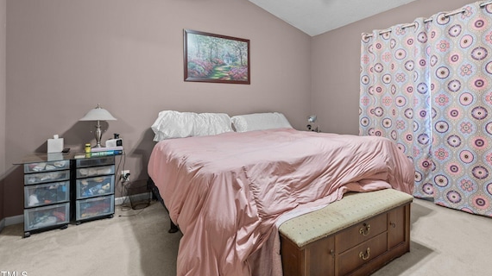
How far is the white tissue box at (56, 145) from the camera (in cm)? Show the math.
Opposite edges: (47, 145), (63, 145)
True size ≈ 16.4 cm
Apparent size = 63 - 47 = 16 px
Focal length ≈ 250 px
Distance from the camera = focal length · true size / apparent size = 250 · 16.4 / 16 = 256.2 cm
